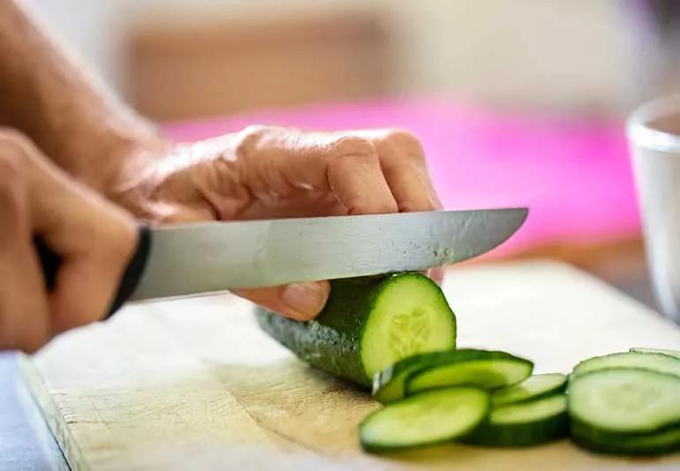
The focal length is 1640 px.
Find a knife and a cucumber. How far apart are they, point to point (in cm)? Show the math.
Knife: pixel (297, 250), depth: about 65.0 cm
Cucumber: pixel (369, 326), depth: about 65.6 cm
Offset in the image plane: about 4.2 cm
Depth offset = 65.6 - 65.0 = 0.6 cm
Straight-line distance = sqrt(offset in the image plane^2 + depth offset^2) = sqrt(4.2^2 + 0.6^2) = 4.2 cm
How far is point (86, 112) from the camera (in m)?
0.80
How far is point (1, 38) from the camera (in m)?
0.78
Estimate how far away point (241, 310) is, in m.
0.83
